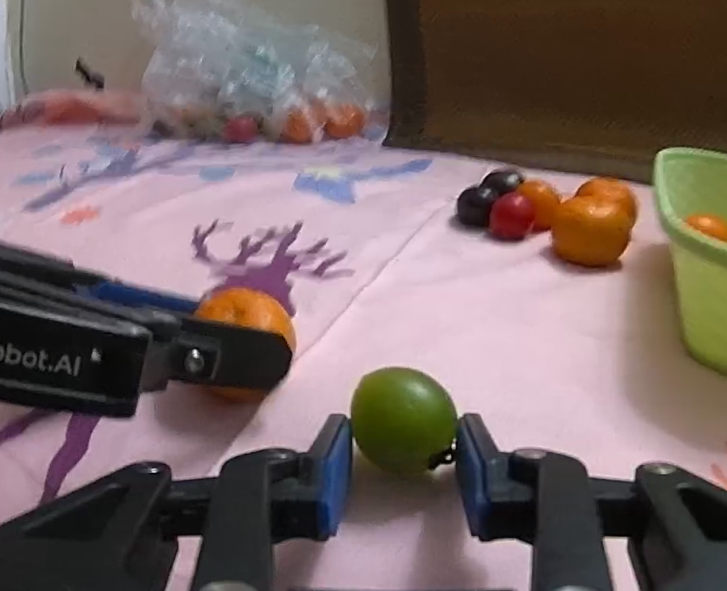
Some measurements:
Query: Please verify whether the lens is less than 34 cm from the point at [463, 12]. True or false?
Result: false
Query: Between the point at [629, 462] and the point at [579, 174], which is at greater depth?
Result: the point at [579, 174]
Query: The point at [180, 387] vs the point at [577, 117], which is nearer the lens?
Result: the point at [180, 387]
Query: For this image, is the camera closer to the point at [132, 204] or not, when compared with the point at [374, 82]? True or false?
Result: true
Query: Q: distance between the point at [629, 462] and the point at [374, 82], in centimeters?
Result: 46.8 cm
